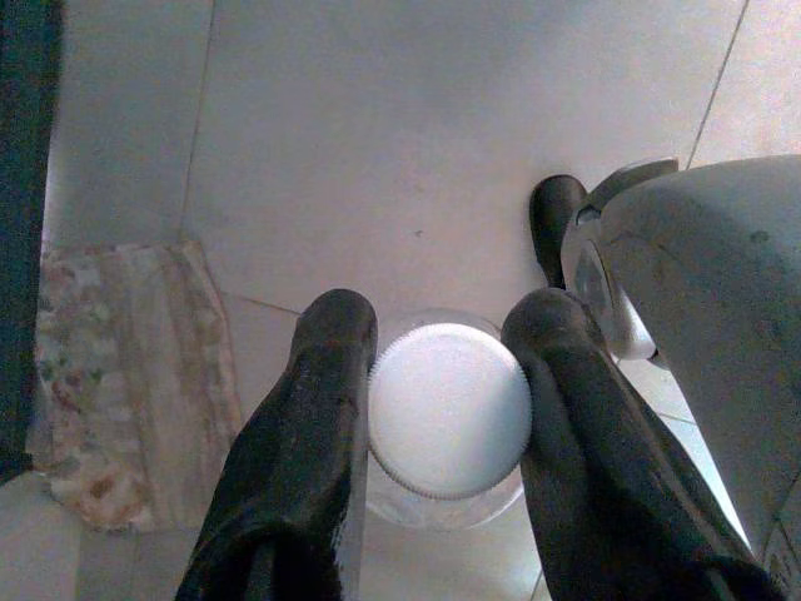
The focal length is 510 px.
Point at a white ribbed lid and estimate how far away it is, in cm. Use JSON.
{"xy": [449, 408], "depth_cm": 8.0}
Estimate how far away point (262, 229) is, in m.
0.644
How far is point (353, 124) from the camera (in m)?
0.602
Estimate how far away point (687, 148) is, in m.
0.566
